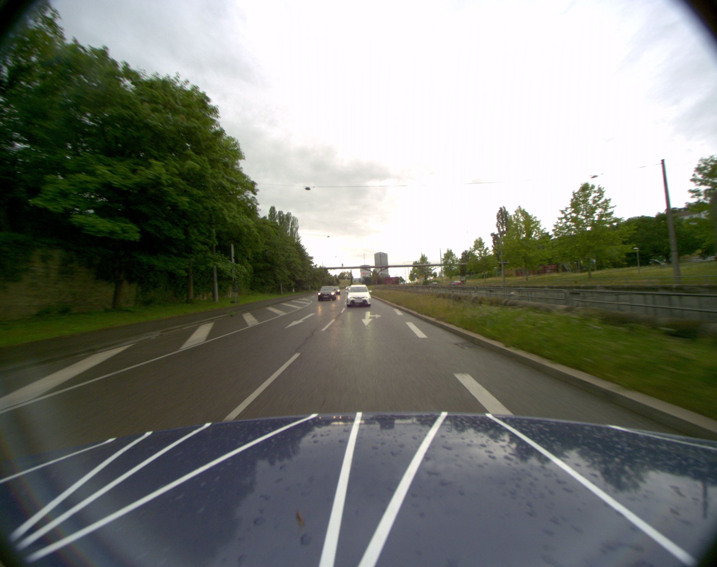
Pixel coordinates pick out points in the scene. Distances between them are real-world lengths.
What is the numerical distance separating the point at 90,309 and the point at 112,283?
75.4 inches

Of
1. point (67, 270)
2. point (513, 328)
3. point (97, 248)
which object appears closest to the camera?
point (513, 328)

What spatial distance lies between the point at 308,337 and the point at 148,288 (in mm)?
16029

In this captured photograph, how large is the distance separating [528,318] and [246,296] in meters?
33.1

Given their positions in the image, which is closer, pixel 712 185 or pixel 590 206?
pixel 712 185

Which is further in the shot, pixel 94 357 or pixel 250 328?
pixel 250 328

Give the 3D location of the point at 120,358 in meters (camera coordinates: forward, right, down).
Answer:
(6.57, -6.24, 1.88)

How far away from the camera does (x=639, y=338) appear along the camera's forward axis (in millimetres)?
4164

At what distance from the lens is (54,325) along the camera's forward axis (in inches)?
408

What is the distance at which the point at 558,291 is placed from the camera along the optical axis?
2061 centimetres

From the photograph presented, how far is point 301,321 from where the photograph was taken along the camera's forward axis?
484 inches

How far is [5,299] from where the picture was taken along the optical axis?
10.3m

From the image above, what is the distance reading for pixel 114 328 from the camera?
1008cm

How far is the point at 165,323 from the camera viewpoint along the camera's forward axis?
11.8 m

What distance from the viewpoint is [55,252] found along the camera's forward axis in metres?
12.1

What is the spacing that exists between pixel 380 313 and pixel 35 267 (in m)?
16.3

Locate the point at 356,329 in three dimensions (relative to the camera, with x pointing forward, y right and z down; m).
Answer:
(9.59, -0.11, 1.62)

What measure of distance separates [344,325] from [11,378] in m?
8.22

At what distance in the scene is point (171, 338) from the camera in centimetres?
905

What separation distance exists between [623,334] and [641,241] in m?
75.6

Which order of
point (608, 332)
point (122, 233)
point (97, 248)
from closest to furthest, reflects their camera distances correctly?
point (608, 332), point (122, 233), point (97, 248)

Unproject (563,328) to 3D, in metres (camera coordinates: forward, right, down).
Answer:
(5.76, 4.66, 0.96)

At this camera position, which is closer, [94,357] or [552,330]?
[552,330]
